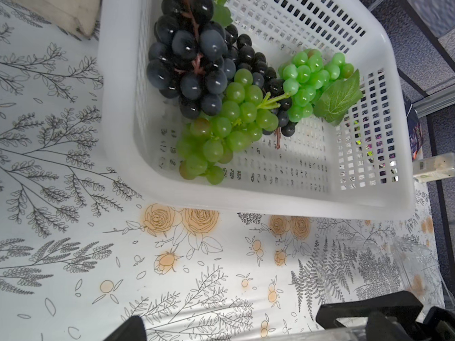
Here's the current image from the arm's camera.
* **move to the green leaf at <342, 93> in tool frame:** 0.124 m right, then 0.062 m up, then 0.278 m forward.
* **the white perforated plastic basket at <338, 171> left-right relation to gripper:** Right.
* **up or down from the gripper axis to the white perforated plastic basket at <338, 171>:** Down.
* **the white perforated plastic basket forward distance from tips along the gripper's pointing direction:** 0.275 m.
